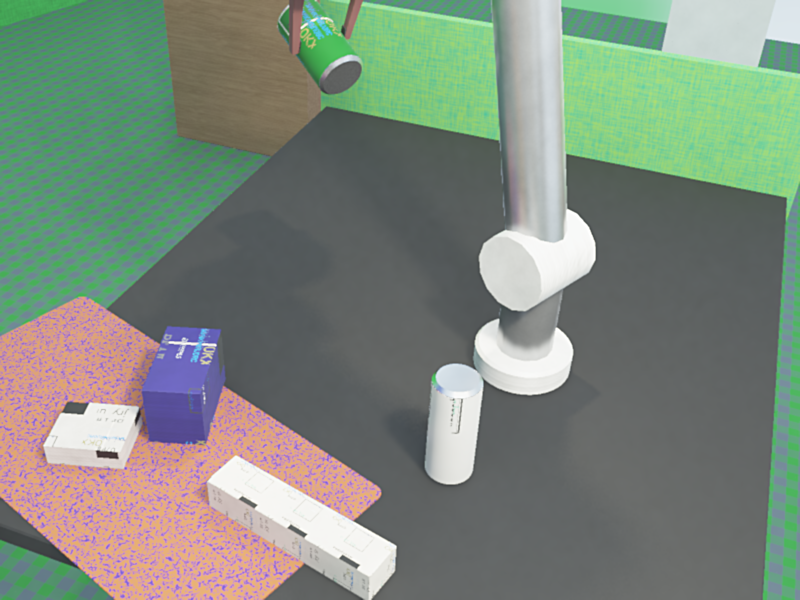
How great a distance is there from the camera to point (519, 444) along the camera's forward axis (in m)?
1.075

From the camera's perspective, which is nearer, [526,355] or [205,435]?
[205,435]

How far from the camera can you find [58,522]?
0.953 m

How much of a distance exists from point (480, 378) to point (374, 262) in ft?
1.465

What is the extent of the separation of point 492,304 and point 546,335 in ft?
0.591

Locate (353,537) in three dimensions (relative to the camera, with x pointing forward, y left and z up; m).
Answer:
(0.904, 0.045, -0.231)

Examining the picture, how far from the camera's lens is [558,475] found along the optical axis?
1038 millimetres

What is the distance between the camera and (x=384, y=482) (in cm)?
101.9

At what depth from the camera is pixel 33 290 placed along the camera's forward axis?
282.2cm

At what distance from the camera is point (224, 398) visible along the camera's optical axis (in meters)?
1.115

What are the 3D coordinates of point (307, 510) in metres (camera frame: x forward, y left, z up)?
(0.929, 0.092, -0.210)

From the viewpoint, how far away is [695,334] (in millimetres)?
1261

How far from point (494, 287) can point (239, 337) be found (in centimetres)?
34.8

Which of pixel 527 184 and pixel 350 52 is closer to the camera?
pixel 527 184

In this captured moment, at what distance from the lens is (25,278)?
287.1 centimetres

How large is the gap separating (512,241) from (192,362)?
0.384m

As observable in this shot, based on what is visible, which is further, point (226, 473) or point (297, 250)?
point (297, 250)

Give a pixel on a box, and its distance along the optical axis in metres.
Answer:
[184, 386], 1.012 metres
